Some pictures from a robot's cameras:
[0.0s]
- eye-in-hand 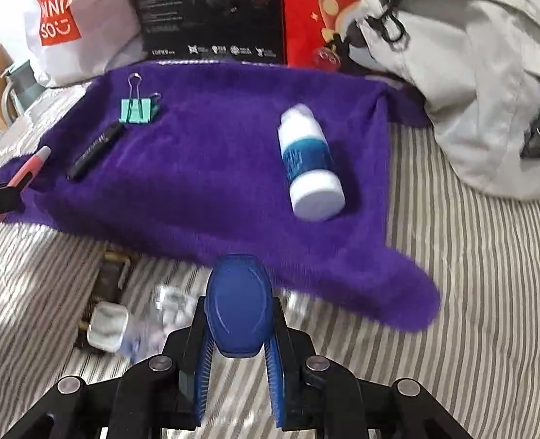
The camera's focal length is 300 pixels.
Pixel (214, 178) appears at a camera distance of 238 mm.
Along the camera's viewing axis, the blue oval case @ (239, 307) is 92 mm out.
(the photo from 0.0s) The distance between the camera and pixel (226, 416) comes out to 144 mm.
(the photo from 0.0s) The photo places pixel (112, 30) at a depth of 322 mm.
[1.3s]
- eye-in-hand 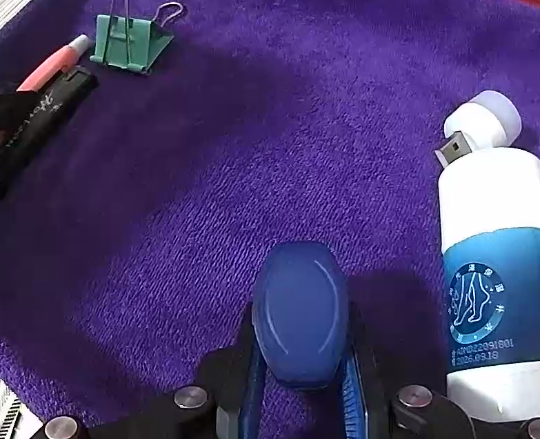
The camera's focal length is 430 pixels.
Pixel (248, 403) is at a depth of 80 mm.
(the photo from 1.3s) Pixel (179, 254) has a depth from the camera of 147 mm.
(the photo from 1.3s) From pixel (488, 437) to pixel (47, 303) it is 151 mm.
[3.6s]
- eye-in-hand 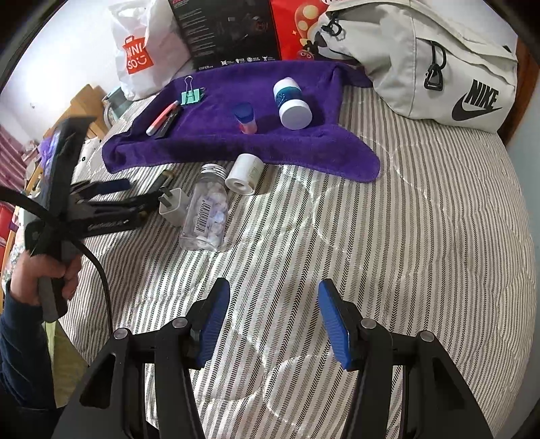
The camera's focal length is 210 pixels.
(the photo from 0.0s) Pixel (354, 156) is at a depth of 245 mm.
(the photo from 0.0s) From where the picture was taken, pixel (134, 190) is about 236 mm away.
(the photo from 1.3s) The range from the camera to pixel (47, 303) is 146 mm.
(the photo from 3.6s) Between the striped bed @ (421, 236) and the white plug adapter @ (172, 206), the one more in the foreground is the striped bed.
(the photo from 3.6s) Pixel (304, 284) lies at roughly 159 mm from the camera.
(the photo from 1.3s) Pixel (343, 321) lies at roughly 92 mm from the camera.
